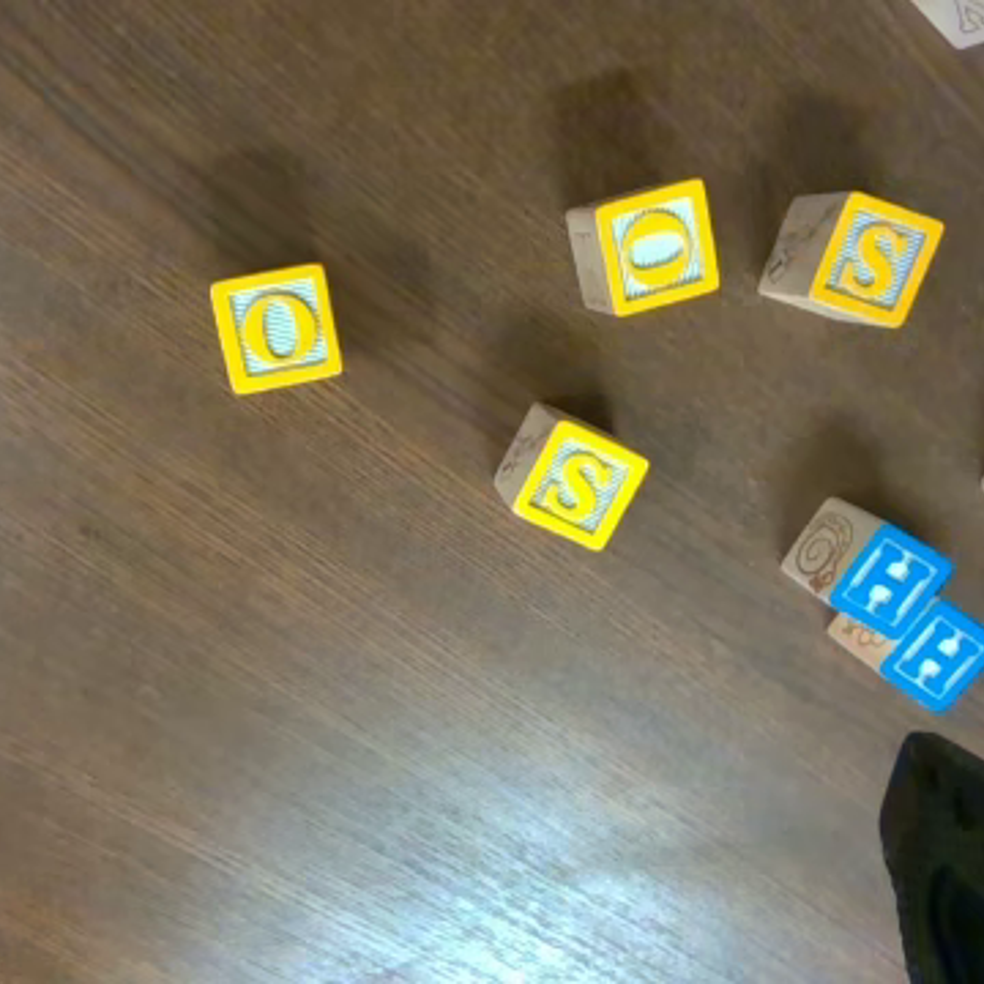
Query: Looking at the picture, are the fingertips to the right or to the left of the yellow cube at (640, 233)?
a: right b: left
Result: b
Query: Which direction should the gripper move sideways to give the yellow-faced wooden cube at (269, 304) a wide berth?
a: right b: left
Result: a
Query: Is 40 centimetres forward too far, in the sense that the gripper's fingertips would go past the yellow cube at (640, 233)?
a: Yes b: No
Result: a
